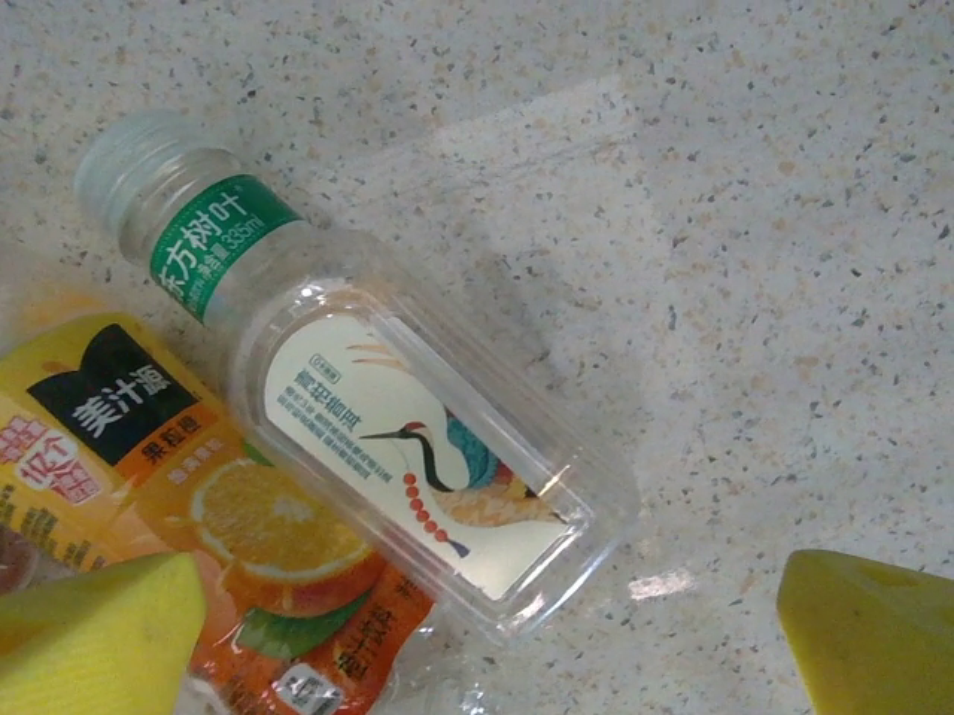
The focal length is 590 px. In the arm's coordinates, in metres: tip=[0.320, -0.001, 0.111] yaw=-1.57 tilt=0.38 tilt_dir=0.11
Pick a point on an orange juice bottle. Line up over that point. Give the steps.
Orange juice bottle: pixel (224, 544)
Where the gripper would land: (494, 500)
Error right in the picture ≈ -0.066 m
Error up in the picture ≈ -0.013 m
Picture right, in the arm's axes = (cos(yaw), sin(yaw)) = (cos(-1.57), sin(-1.57)) = (0.001, -1.000)
Picture up, in the arm's axes = (-sin(yaw), cos(yaw)) = (1.000, 0.001)
Move = error right * picture right + error up * picture up = -0.066 * (0.001, -1.000) + (-0.013) * (1.000, 0.001) = (-0.013, 0.066) m
New position = tip + move = (0.320, -0.001) + (-0.013, 0.066) = (0.307, 0.065) m
Length of the move = sqrt((-0.013)^2 + 0.066^2) = 0.067 m
Already lined up (within 0.02 m)? 0.067 >= 0.02, so no
